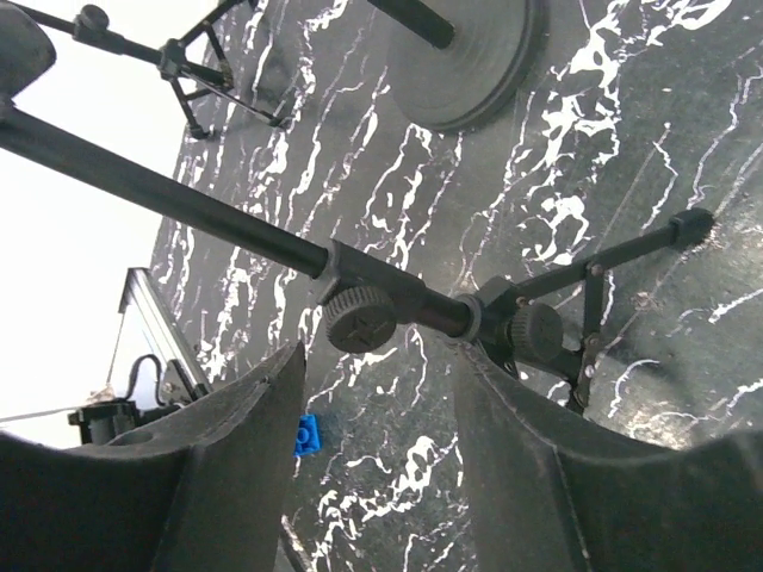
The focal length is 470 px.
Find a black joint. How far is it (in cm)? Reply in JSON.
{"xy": [693, 225], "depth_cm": 21.5}
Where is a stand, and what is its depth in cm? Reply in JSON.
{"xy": [459, 58], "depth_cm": 29.9}
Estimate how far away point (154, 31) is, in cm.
59.0
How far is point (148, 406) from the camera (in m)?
0.713
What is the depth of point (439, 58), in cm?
31.0
